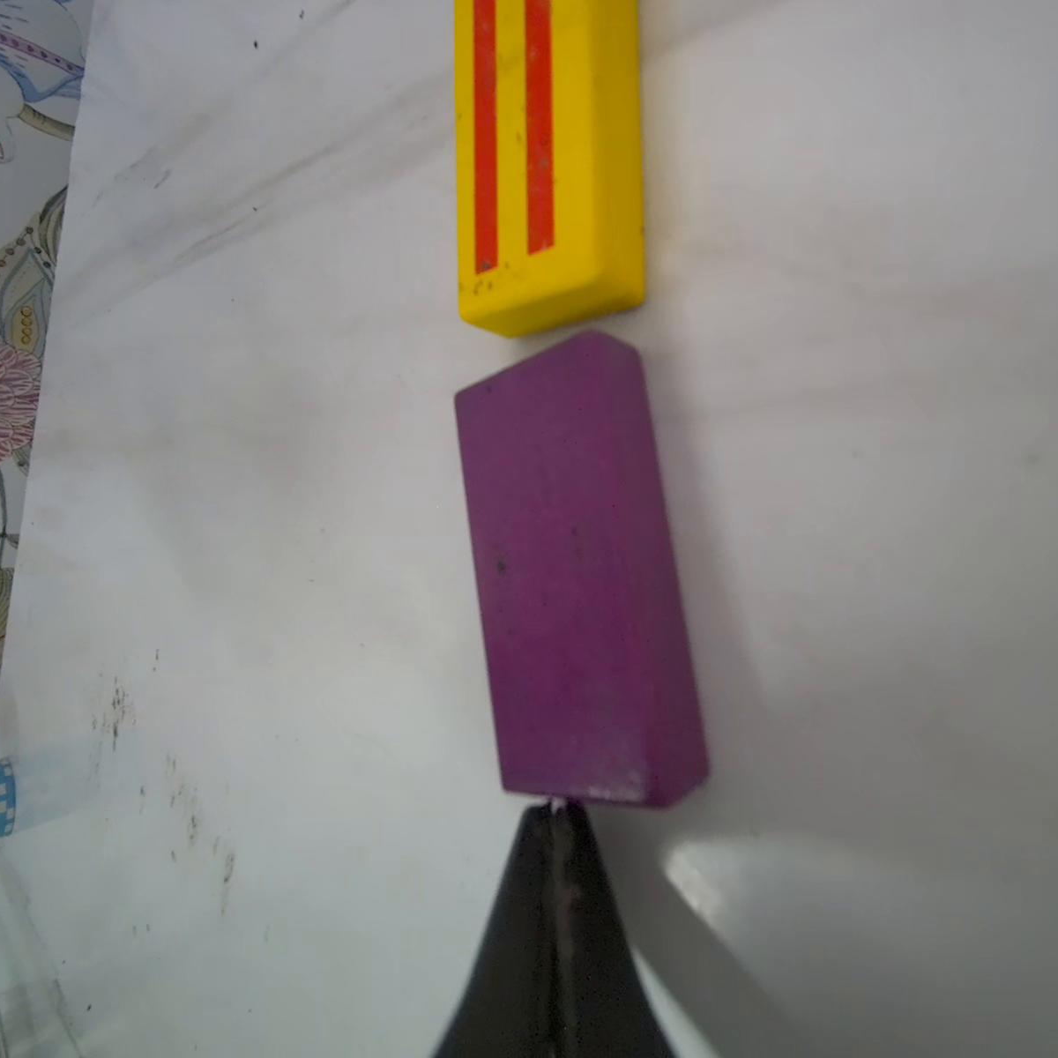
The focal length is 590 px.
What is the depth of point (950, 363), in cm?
6.6
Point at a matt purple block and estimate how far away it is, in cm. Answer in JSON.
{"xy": [579, 567], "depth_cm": 7.8}
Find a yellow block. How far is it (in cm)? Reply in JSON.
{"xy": [548, 155], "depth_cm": 8.5}
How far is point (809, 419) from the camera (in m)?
0.075
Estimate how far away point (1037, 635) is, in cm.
6.1
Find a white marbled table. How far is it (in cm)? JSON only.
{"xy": [1007, 549], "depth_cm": 6.3}
